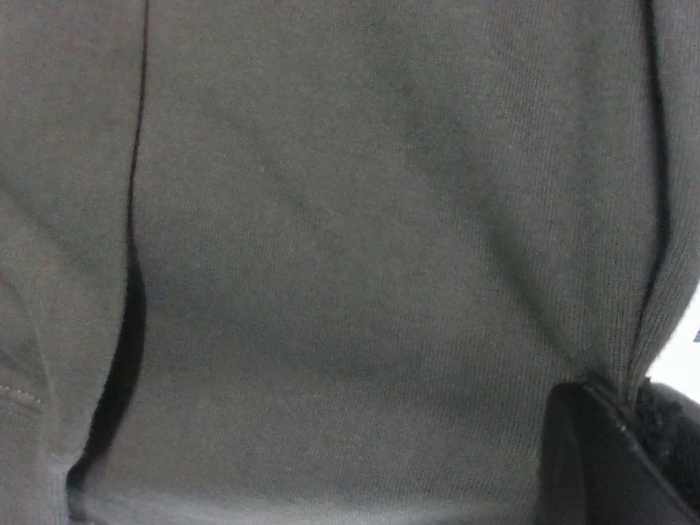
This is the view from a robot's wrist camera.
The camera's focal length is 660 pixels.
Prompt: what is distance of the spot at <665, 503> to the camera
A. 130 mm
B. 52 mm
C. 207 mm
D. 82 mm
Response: D

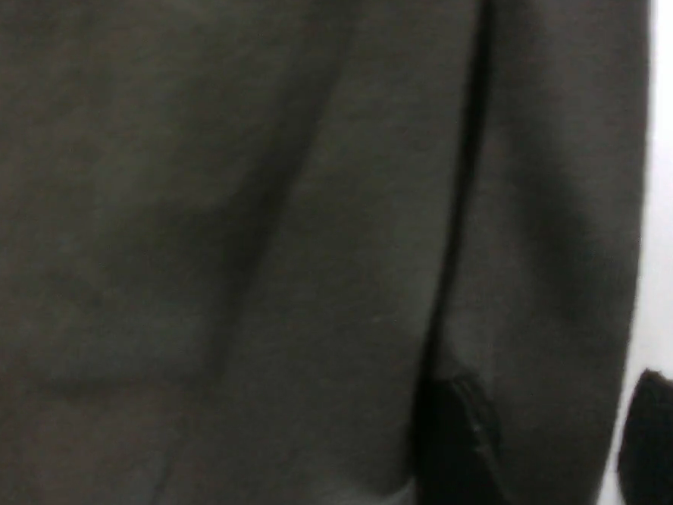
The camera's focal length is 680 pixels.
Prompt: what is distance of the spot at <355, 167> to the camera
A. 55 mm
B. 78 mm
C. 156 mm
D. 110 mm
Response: D

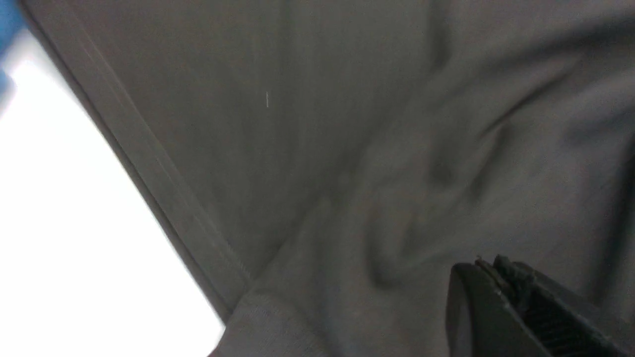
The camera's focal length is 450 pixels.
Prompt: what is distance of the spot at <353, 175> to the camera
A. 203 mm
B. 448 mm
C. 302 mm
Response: C

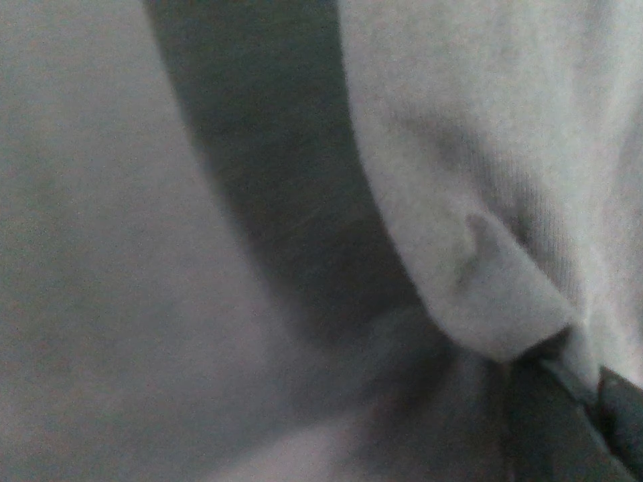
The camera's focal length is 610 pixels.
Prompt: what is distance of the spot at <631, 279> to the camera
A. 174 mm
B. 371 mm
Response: A

